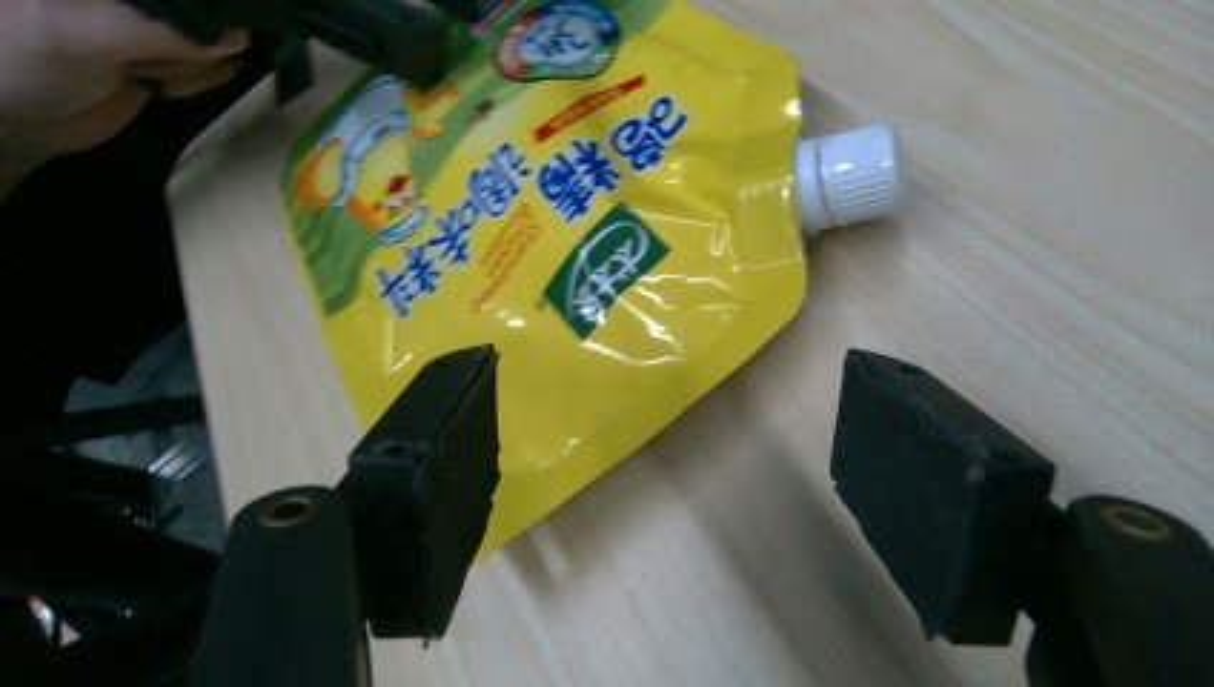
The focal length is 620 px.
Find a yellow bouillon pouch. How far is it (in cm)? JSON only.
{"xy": [545, 210], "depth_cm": 16.5}
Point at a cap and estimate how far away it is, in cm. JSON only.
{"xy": [848, 170], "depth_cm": 13.5}
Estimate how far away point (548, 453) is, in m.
0.14
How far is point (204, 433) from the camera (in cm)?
119.4
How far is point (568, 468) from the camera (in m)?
0.14
